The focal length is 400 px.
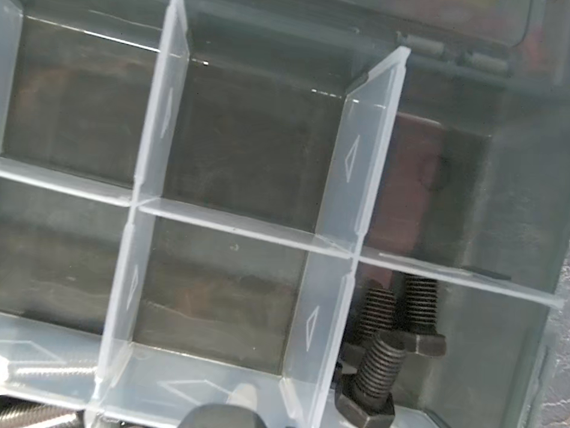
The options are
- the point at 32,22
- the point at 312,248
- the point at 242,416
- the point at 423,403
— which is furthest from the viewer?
the point at 423,403

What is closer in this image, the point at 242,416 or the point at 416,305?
the point at 242,416

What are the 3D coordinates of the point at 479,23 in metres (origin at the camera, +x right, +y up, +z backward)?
(0.085, 0.079, -0.200)

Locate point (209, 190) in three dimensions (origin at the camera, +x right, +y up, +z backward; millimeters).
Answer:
(-35, 10, -180)

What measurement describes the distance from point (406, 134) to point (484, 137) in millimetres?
35

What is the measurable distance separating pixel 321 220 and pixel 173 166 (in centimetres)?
6.9

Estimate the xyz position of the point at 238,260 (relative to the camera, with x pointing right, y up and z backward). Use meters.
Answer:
(-0.022, -0.020, -0.183)

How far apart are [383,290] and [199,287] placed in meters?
0.08

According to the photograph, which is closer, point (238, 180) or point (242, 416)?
point (242, 416)

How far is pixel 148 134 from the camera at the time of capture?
0.396 feet

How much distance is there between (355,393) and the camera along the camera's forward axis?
0.16 metres

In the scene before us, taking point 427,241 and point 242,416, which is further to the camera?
point 427,241

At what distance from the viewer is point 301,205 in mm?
187

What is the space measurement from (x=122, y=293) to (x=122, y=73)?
9.5 cm

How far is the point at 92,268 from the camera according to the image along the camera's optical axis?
172mm

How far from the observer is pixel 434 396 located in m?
0.20

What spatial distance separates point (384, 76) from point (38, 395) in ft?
0.49

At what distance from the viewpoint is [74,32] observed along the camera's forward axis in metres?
0.17

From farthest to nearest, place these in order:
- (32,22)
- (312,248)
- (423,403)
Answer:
(423,403) → (32,22) → (312,248)

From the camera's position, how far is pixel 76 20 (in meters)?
0.17

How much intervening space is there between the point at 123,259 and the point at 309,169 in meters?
0.10

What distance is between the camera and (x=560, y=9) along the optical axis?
0.21 meters

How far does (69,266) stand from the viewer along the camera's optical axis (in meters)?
0.17
